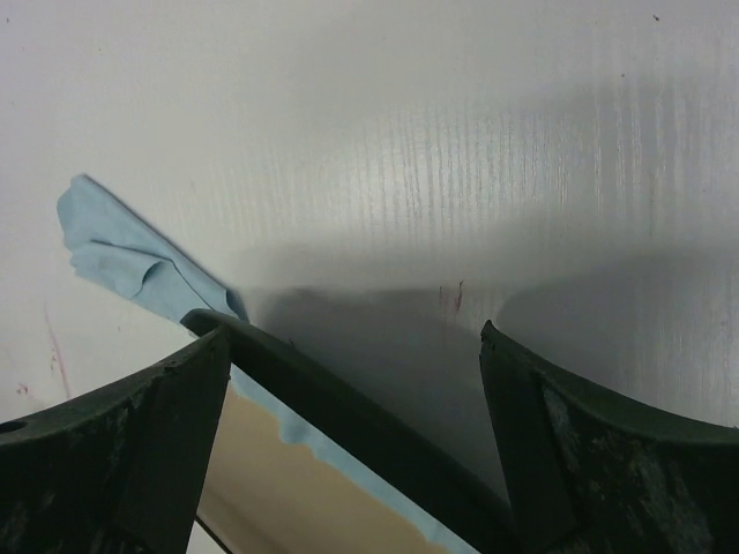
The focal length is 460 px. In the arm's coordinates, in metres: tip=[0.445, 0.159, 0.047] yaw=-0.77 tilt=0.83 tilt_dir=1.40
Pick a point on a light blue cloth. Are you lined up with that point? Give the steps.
Light blue cloth: at (119, 253)
Where the gripper would land if lowered straight down: (396, 317)
Error right in the picture ~ -0.164 m
Error up in the picture ~ 0.015 m
Picture right, in the arm's axes = (cos(yaw), sin(yaw)) = (cos(-0.77), sin(-0.77)) = (0.718, -0.696)
Picture up, in the arm's axes = (-sin(yaw), cos(yaw)) = (0.696, 0.718)
Move = error right * picture right + error up * picture up = -0.164 * (0.718, -0.696) + 0.015 * (0.696, 0.718) = (-0.107, 0.125) m
Target = tip + move = (0.445, 0.159) + (-0.107, 0.125) = (0.338, 0.284) m
Length of the move = sqrt((-0.107)**2 + 0.125**2) = 0.165 m
Lined up (within 0.02 m)? 0.165 >= 0.02, so no
